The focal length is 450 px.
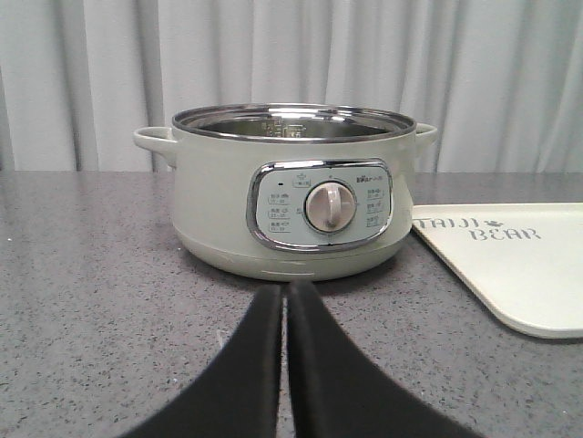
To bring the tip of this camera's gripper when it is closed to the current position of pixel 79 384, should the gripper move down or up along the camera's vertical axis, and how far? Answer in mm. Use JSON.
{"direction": "down", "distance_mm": 86}

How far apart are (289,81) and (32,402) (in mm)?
595

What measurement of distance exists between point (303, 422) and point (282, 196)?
0.268 meters

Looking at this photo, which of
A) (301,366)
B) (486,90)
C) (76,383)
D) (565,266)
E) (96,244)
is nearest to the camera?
(301,366)

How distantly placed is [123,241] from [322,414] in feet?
1.540

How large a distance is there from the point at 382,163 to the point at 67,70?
1.965 feet

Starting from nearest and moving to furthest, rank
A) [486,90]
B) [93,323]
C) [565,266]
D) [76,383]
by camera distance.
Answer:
[76,383] < [93,323] < [565,266] < [486,90]

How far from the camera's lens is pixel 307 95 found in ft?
2.525

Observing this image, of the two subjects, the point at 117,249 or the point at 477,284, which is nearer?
the point at 477,284

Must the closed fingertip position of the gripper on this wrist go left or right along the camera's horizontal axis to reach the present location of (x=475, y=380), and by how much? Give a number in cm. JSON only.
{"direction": "right", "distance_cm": 12.5}

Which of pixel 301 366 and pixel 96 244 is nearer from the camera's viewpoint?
pixel 301 366

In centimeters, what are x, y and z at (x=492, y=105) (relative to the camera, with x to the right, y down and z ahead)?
(35.5, -15.9, 76.5)

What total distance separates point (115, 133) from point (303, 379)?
29.20 inches

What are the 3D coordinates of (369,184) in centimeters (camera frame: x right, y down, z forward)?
(7.0, -1.2, 36.0)

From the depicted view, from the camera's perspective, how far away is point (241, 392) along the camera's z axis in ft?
0.228

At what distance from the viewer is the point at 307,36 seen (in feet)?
2.440

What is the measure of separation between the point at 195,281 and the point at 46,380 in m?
0.148

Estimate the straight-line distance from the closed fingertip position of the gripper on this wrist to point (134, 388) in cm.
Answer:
20.7

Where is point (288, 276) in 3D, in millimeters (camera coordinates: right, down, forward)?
(6, 64, 378)

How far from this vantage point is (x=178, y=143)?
396 millimetres

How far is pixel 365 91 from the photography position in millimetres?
773

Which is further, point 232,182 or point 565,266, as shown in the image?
point 565,266

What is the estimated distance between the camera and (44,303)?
37.6 cm

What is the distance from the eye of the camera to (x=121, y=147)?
2.501 feet

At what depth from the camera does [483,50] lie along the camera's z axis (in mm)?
737

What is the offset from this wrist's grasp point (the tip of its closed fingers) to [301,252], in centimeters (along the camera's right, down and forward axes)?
(1.5, 1.2, 23.9)

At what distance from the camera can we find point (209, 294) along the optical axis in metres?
0.392
